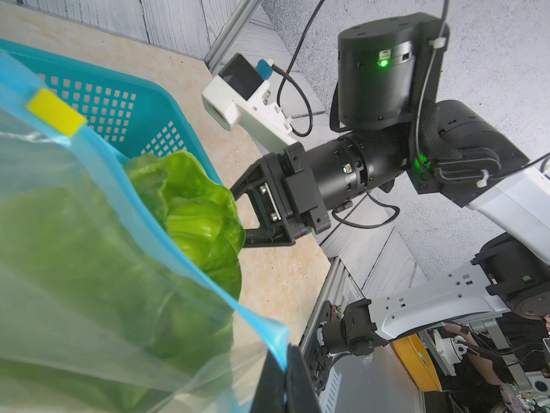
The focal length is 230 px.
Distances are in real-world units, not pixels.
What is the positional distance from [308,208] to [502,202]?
0.194 meters

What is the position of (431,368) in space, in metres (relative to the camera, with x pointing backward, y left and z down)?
(-0.779, -0.556, 0.537)

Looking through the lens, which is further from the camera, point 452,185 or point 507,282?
point 507,282

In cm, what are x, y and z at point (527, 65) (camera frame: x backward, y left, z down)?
(-47.4, -51.0, -26.7)

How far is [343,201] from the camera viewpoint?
20.8cm

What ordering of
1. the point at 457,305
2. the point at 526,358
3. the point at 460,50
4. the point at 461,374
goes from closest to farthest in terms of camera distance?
the point at 457,305
the point at 460,50
the point at 526,358
the point at 461,374

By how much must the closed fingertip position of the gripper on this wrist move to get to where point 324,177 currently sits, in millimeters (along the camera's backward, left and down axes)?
(-99, -40, -77)

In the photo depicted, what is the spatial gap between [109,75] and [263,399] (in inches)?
13.70

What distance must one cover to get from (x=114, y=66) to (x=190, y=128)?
0.749 feet

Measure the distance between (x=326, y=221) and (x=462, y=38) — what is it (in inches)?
23.53

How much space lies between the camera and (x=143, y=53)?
50.8 cm

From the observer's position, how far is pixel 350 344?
0.448 meters

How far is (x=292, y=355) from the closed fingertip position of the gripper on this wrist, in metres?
0.014

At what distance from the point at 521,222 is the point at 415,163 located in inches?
5.41

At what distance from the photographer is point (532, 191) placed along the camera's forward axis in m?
0.207

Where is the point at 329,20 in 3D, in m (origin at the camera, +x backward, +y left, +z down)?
(-0.598, -0.137, -0.431)

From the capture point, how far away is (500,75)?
1.623ft

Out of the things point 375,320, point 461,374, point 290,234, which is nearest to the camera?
point 290,234

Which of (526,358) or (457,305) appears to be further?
(526,358)

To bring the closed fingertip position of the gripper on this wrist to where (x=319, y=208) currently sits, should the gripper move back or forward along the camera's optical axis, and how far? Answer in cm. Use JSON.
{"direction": "forward", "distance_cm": 7.8}

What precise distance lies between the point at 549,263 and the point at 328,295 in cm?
42.4

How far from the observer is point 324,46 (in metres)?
0.619

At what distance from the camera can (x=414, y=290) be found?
0.393 metres

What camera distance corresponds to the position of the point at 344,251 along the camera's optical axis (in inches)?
30.36

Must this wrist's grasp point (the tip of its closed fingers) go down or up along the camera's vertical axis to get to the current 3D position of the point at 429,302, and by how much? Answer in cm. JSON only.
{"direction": "down", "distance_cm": 9.2}

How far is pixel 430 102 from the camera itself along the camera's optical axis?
0.175 meters

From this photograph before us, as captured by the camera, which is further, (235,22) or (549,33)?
(235,22)
